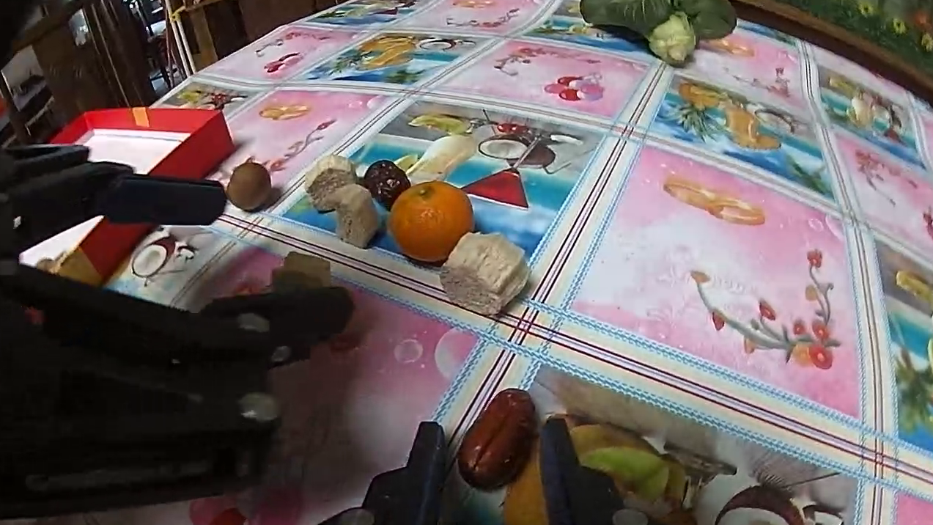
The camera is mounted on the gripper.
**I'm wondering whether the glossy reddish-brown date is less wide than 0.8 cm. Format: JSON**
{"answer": false}

